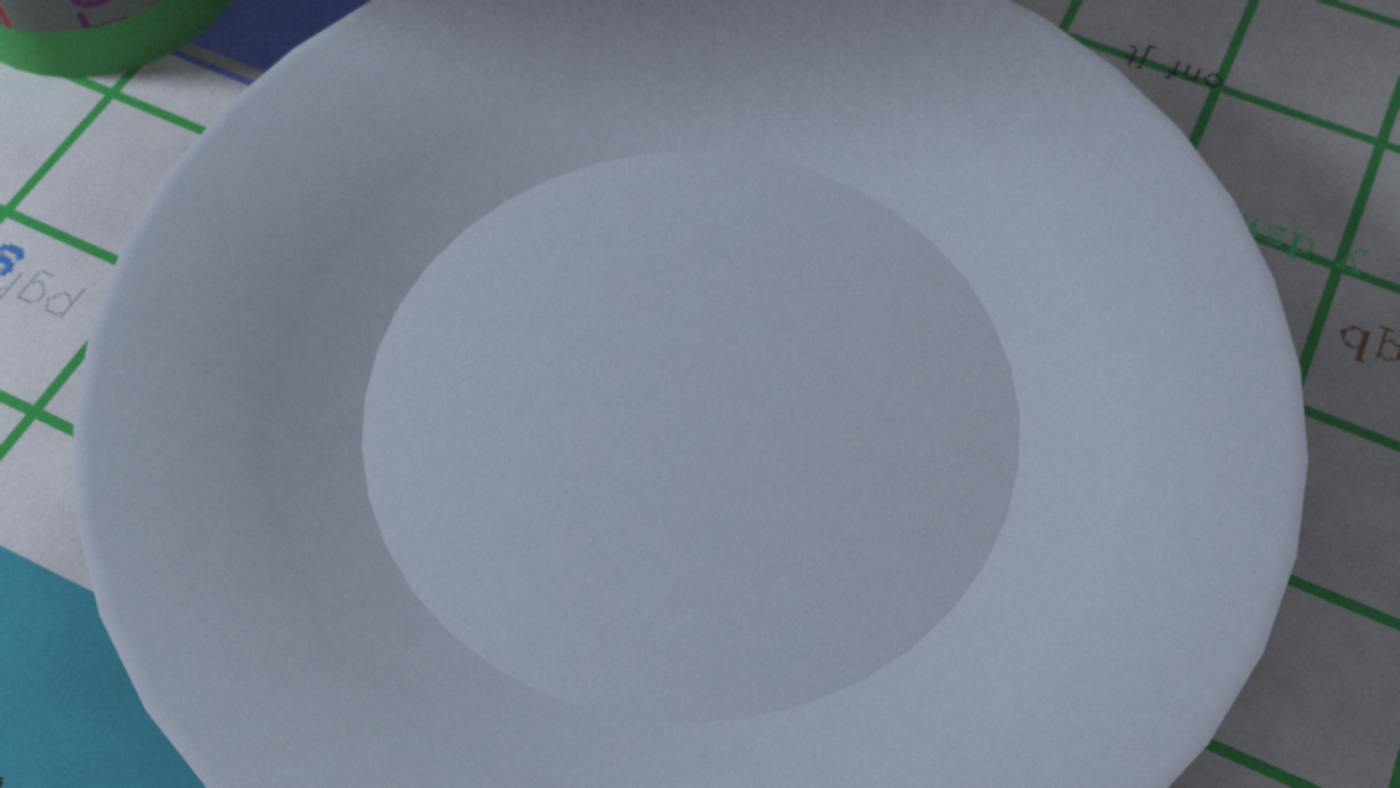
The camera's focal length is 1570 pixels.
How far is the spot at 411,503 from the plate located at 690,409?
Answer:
5.7 centimeters
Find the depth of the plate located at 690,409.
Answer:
31.2 centimeters
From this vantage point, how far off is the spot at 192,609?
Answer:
27.3 centimeters
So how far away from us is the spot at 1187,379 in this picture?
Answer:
30.0 centimeters
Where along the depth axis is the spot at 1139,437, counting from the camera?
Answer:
29.9 centimeters
